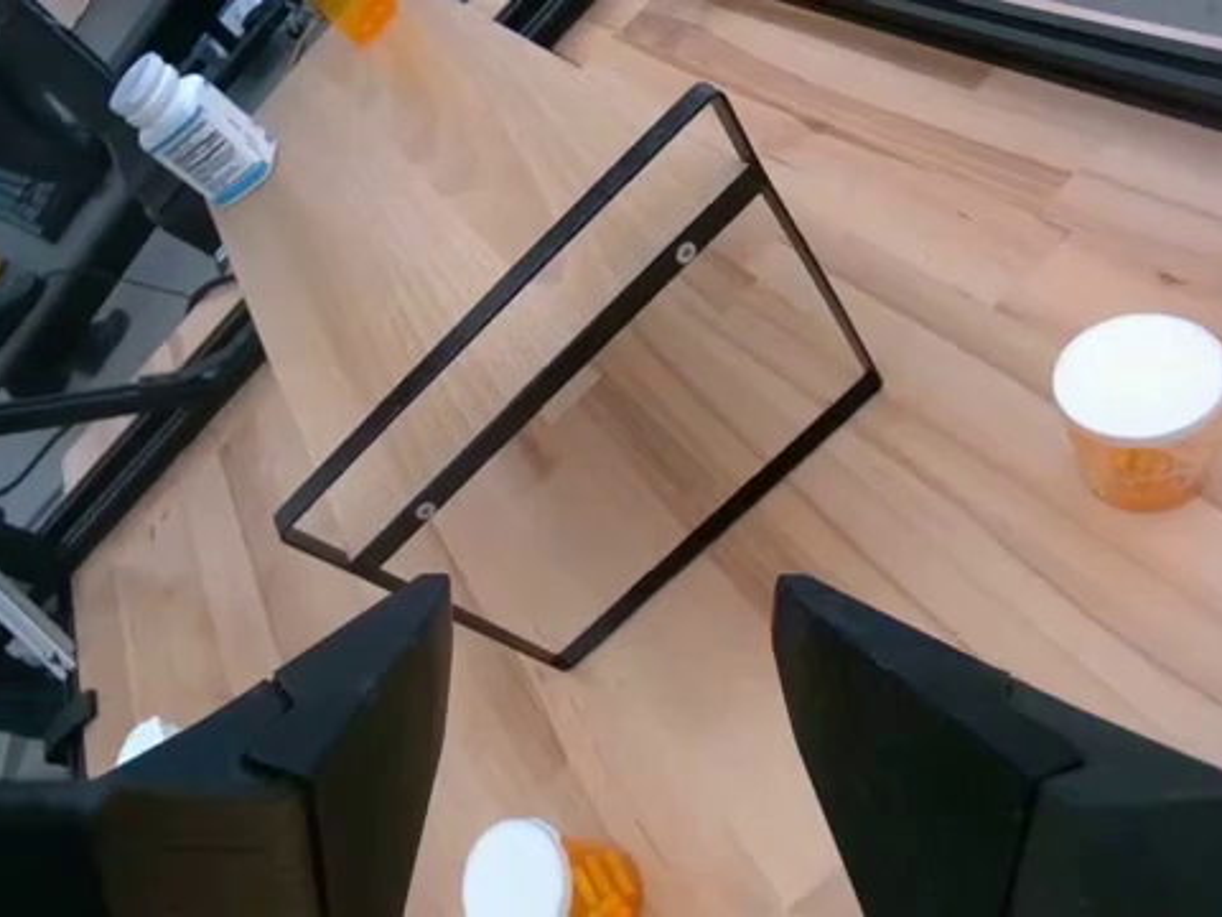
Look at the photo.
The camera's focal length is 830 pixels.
the white bottle est. width: 5.4 cm.
Euclidean distance the white bottle at (207, 141) to the round white cap at (1141, 370): 47.6 cm.
the white bottle z distance from camera: 48.6 cm.
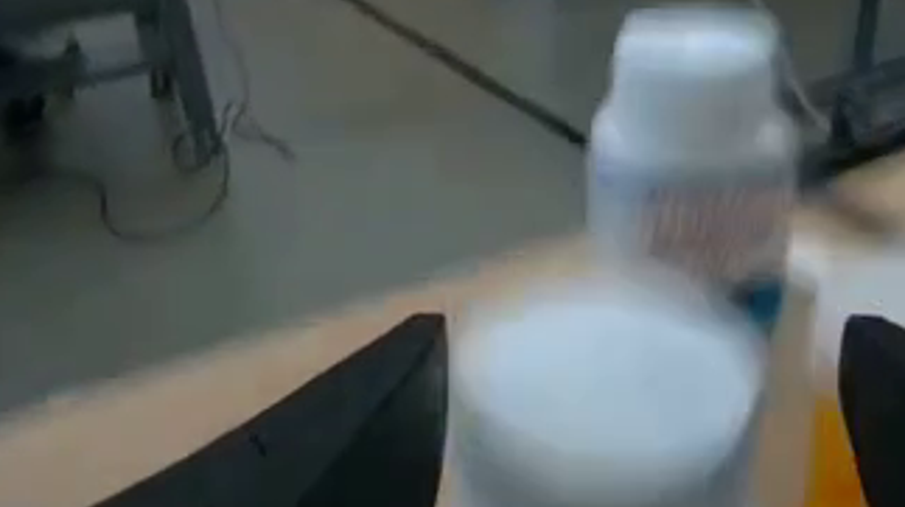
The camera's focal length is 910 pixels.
the white cap at (696, 49) est. width: 3.9 cm.
Euclidean distance the white bottle at (696, 133) to the white cap at (696, 49): 2.1 cm.
the white cap at (696, 49) z distance from camera: 21.7 cm.
